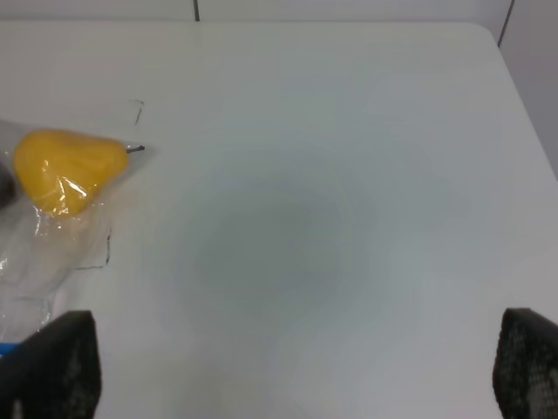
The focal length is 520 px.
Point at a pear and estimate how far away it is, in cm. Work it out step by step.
Pixel: (65, 168)
Edges: (65, 216), (81, 133)
Apparent span = √((81 − 65)² + (216 − 133)²) = 85 px
Physical span ≈ 8.3 cm
Distance from the camera = focal length × physical span ÷ apparent span = 520 × 8.3 ÷ 85 = 50.8 cm
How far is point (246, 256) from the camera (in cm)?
46.2
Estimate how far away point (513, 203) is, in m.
0.49
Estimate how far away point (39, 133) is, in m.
0.50
